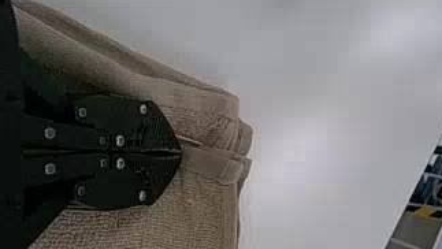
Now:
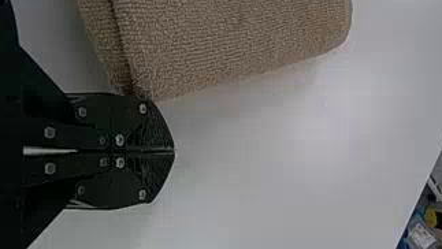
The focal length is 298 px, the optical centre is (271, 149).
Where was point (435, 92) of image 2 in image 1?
[376, 230]
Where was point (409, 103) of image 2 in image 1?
[350, 246]
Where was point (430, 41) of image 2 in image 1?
[376, 183]
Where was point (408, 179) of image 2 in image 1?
out of view
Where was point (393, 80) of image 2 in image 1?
[336, 227]
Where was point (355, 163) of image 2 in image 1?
out of view
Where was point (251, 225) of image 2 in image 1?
out of view
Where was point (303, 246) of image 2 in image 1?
out of view
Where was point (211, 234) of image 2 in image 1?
out of view
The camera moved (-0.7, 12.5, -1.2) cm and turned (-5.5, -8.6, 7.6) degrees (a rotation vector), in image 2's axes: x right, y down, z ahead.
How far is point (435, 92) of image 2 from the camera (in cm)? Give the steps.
In image 1: (376, 230)
Lens distortion: small
Corrected for the turn = (376, 230) rotated by (5.5, 8.6, -7.6) degrees = (435, 186)
Disparity in y = 186 - 92 = 94 px
Pixels from centre = 186 - 149 = 37 px
Depth = (focal length · move down - pixels from centre · move ahead) / disparity = (298 · 12.5 - 37 · (-1.2)) / 94 = (3725 - (-44.4)) / 94 = 3769.4 / 94 = 40.1 cm
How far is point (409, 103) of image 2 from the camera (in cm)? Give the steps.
In image 1: (350, 246)
Lens distortion: small
Corrected for the turn = (350, 246) rotated by (5.5, 8.6, -7.6) degrees = (408, 205)
Disparity in y = 205 - 103 = 102 px
Pixels from centre = 205 - 149 = 56 px
Depth = (focal length · move down - pixels from centre · move ahead) / disparity = (298 · 12.5 - 56 · (-1.2)) / 102 = (3725 - (-67.2)) / 102 = 3792.2 / 102 = 37.2 cm
